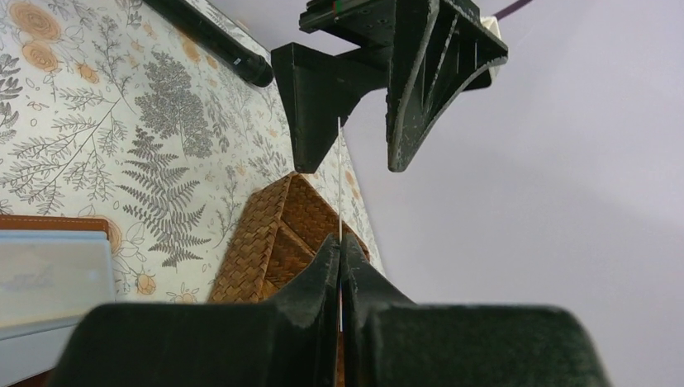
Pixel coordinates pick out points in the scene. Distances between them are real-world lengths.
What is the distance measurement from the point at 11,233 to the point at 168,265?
124mm

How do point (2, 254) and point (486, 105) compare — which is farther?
point (486, 105)

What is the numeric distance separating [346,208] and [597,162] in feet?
1.524

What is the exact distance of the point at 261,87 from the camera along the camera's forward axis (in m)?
0.621

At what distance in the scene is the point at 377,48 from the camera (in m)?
0.231

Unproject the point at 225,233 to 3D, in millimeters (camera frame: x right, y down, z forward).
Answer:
(-138, 48, 423)

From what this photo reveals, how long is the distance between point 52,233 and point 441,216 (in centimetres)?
64.7

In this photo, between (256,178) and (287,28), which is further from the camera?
(287,28)

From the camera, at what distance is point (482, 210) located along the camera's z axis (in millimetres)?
708

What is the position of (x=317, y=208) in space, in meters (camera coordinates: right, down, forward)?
(-0.035, 0.021, 0.513)

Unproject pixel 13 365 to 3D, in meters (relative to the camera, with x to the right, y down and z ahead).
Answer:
(-0.204, 0.107, 0.219)

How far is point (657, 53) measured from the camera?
0.601 meters

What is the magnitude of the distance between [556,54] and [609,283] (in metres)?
0.436

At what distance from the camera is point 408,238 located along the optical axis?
77.8 centimetres

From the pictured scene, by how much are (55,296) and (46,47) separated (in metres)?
0.236

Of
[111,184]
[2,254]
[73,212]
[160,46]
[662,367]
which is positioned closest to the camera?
[2,254]

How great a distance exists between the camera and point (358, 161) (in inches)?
35.19

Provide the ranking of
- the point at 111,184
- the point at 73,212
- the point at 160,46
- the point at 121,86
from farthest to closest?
the point at 160,46, the point at 121,86, the point at 111,184, the point at 73,212

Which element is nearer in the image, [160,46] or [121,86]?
[121,86]

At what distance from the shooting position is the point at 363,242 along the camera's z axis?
0.748 m

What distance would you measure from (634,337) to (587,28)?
0.549 m

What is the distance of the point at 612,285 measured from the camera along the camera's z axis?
57.1cm

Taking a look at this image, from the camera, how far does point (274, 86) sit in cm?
70.3
